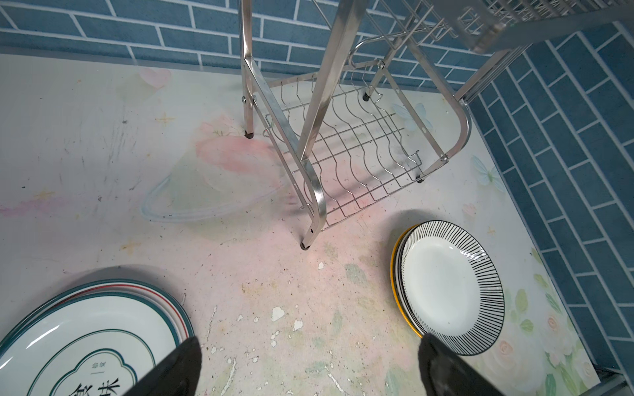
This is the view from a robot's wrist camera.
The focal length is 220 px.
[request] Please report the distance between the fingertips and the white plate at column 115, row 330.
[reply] Estimated at 0.300 m.
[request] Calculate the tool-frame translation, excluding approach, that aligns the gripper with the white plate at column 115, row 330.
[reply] Go 0.232 m to the left and 0.150 m down.
